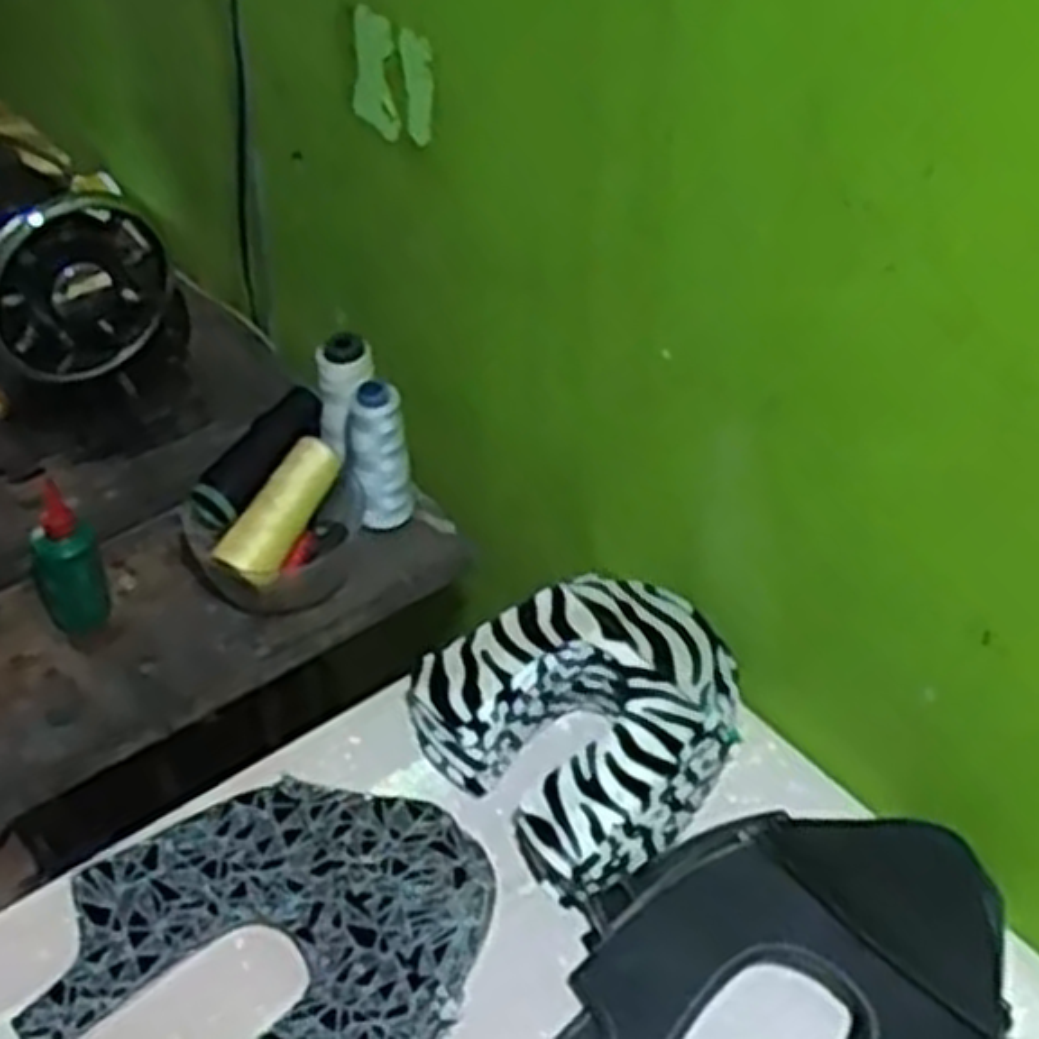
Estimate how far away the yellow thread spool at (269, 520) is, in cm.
94.0
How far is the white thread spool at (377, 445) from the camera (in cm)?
97.0
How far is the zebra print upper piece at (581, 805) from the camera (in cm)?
79.9
